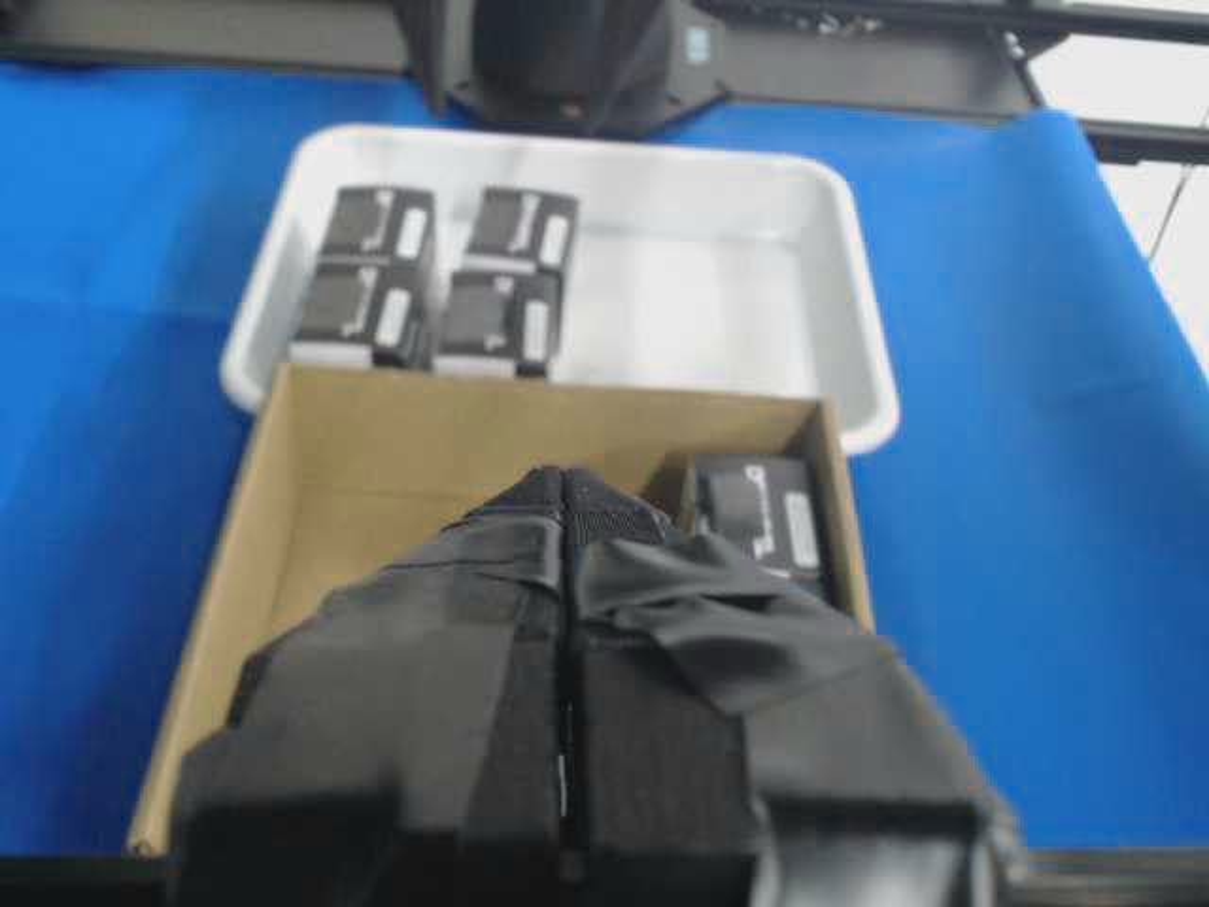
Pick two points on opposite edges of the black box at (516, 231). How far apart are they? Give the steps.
Physical span ≈ 4.8 cm
Edges: (475, 221), (570, 245)
Span in the image = √((570 − 475)² + (245 − 221)²) = 98 px
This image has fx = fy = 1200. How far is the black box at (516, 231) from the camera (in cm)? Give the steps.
Depth = focal length × physical span ÷ span in the image = 1200 × 4.8 ÷ 98 = 58.8 cm
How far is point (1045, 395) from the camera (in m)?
0.590
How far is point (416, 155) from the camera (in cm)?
65.5
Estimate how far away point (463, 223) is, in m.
0.668
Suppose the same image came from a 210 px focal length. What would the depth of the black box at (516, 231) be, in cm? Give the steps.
Depth = focal length × physical span ÷ span in the image = 210 × 4.8 ÷ 98 = 10.3 cm
